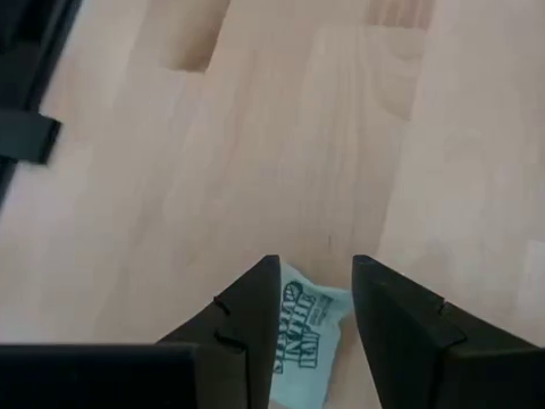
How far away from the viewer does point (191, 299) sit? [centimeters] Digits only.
15.4
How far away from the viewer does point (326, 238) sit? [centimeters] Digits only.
14.4
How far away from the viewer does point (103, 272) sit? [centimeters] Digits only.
17.0
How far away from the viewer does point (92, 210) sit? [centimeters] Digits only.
17.9
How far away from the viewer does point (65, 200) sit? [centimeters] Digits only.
18.6
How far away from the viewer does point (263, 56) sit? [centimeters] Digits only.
17.1
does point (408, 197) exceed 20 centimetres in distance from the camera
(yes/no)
no
